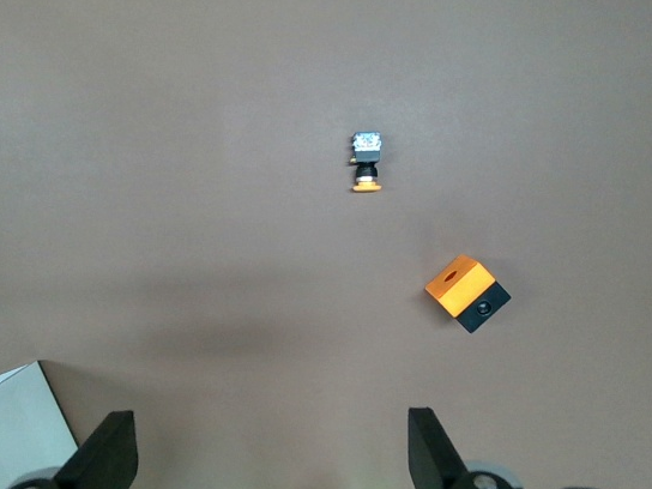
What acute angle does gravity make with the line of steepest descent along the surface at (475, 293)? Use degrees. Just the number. 89
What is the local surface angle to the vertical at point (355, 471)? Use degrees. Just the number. 90
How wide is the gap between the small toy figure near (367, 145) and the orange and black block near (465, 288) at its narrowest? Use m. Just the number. 0.14
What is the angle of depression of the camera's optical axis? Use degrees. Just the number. 83
